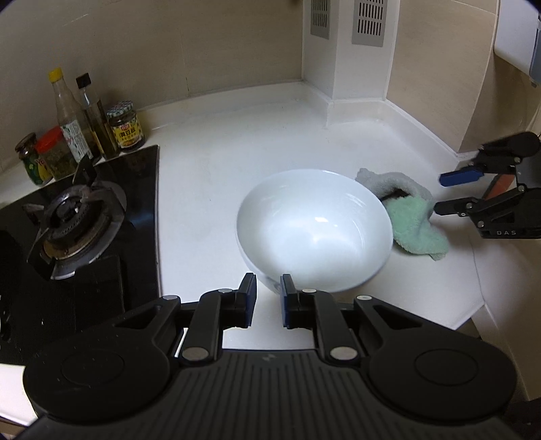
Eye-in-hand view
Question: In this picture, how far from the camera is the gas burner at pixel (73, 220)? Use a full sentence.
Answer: The scene depth at the gas burner at pixel (73, 220) is 27.3 cm.

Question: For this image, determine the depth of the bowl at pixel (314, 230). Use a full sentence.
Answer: The camera sees the bowl at pixel (314, 230) at a depth of 31.2 cm.

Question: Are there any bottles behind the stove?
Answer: Yes, there are.

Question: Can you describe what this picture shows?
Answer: A black gripper is at the edge of a white bowl on a pale kitchen counter, with a stove, bottles and jars on the left and crumpled cloths and another black gripper on the right.

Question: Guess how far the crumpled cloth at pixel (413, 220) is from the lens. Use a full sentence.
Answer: In this image, the depth of the crumpled cloth at pixel (413, 220) is roughly 27.0 cm.

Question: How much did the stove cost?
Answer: The photo can't tell me that.

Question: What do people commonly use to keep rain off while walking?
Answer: An umbrella.

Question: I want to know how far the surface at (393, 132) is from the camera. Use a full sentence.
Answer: The surface at (393, 132) lies at roughly 47.9 cm from the camera.

